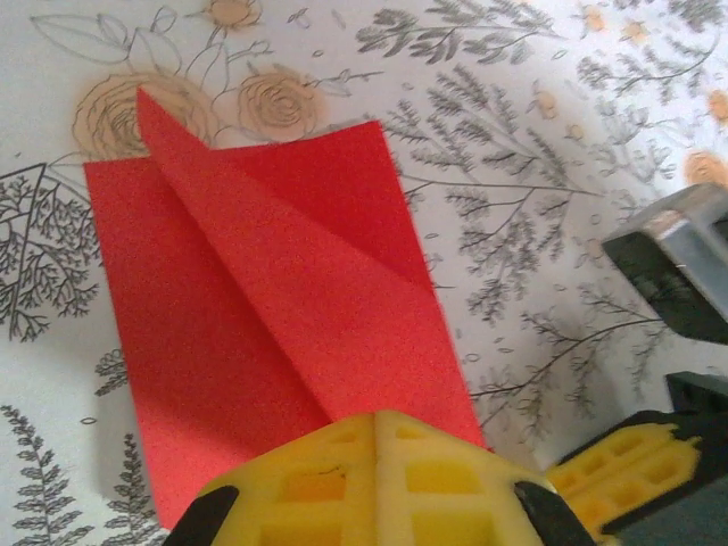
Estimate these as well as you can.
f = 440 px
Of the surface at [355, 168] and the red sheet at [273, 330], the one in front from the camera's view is the red sheet at [273, 330].
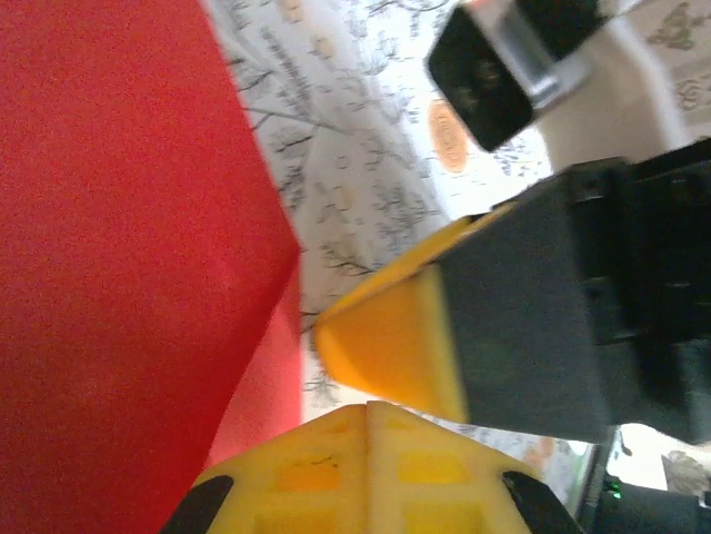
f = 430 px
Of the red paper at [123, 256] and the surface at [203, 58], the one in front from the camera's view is the red paper at [123, 256].
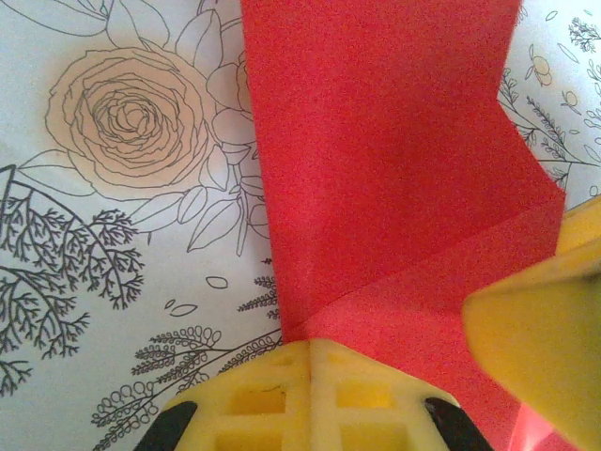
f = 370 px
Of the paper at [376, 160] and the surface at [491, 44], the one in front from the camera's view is the paper at [376, 160].
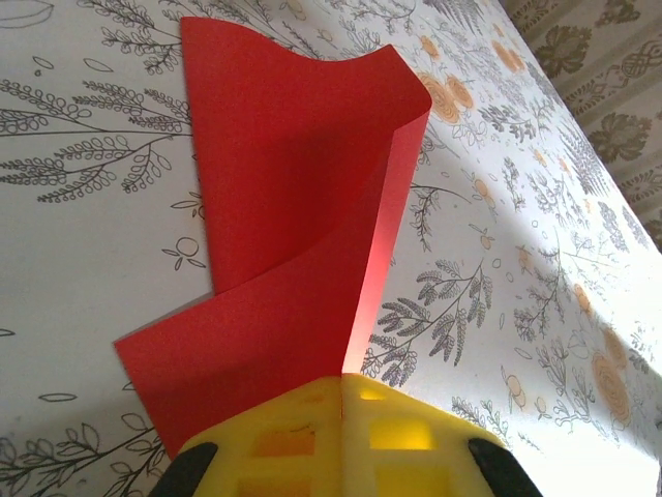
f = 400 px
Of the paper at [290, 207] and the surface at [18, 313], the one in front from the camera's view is the surface at [18, 313].
